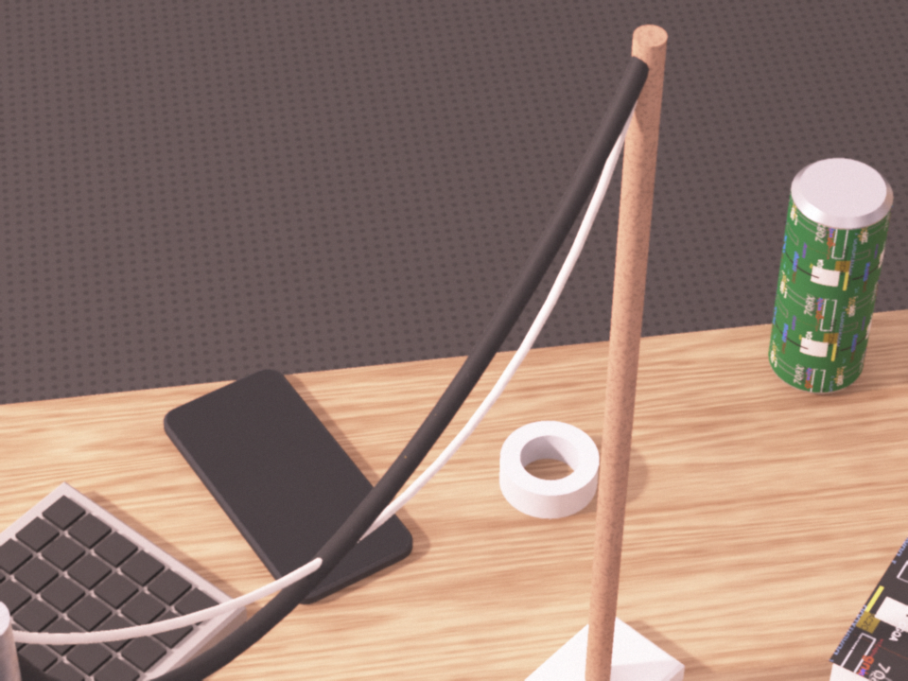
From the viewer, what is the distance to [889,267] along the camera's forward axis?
8.124 feet

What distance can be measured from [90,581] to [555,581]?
0.781 feet

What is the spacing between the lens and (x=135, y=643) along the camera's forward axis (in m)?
1.307

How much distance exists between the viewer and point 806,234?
1368 mm

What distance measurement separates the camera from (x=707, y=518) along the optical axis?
4.555 feet

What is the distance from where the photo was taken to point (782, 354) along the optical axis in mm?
1439

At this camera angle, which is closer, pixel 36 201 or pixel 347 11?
pixel 36 201

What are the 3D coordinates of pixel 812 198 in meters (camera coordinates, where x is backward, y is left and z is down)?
(-1.364, -0.186, -0.074)

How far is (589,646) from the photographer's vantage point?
50.13 inches

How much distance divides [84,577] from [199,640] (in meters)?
0.071

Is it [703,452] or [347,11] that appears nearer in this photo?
[703,452]

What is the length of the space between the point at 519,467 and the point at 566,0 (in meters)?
1.425

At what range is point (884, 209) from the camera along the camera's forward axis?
53.62 inches

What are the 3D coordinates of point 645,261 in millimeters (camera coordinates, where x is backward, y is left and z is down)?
(-1084, -79, -33)

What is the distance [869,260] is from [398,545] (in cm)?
28.8

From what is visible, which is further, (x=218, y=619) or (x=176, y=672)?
(x=218, y=619)

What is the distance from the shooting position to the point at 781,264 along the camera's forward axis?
1409 mm
